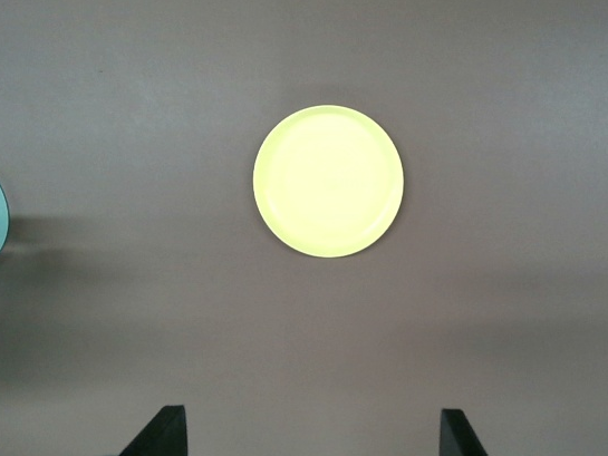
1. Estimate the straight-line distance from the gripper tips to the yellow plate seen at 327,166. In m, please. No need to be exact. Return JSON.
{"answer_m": 0.41}
